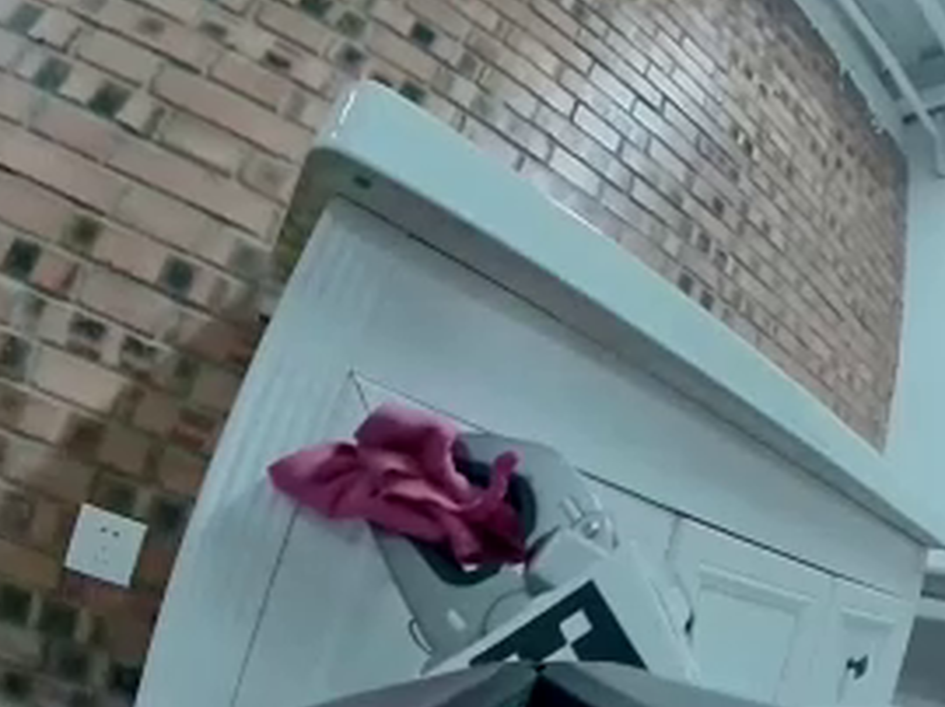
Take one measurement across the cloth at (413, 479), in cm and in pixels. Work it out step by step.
Physical span ~ 6.1 cm
Opposite edges: (391, 537), (438, 416)
Span in pixels = sqrt((438 - 391)**2 + (537 - 416)**2) = 130 px
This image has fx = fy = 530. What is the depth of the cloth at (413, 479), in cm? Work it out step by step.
Depth = focal length * physical span / span in pixels = 530 * 6.1 / 130 = 24.9 cm
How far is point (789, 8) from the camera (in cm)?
145.4
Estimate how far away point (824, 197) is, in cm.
144.2
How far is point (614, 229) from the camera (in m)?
0.997
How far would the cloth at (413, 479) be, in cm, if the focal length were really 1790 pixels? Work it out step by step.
Depth = focal length * physical span / span in pixels = 1790 * 6.1 / 130 = 84.0 cm
